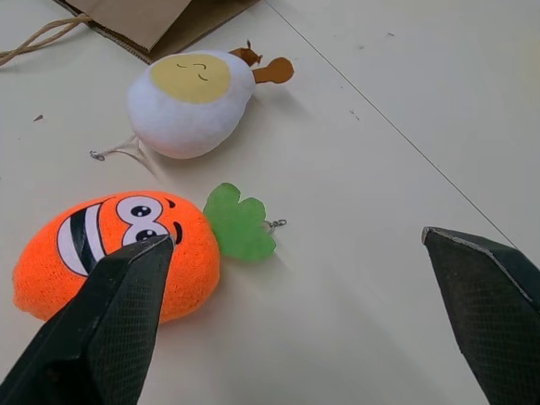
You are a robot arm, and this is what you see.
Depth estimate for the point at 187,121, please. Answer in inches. 8.3
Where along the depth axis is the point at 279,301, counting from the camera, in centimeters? 19.5
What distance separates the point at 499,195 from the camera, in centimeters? 26.7
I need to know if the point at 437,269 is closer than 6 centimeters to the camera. no
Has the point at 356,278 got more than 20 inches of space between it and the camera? no
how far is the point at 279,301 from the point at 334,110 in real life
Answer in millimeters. 160
